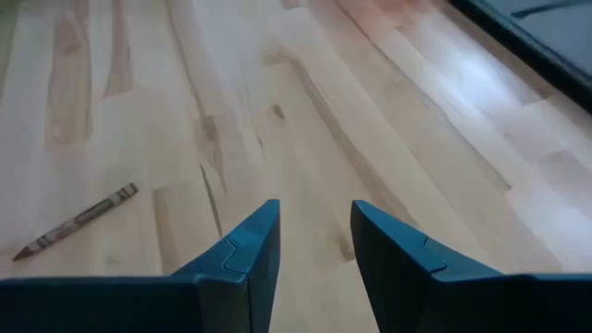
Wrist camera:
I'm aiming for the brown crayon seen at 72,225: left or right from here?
Left.
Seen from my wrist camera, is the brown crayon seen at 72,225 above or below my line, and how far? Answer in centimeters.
Down: 6.9 cm.
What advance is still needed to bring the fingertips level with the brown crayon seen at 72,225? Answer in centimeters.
10.4 cm.
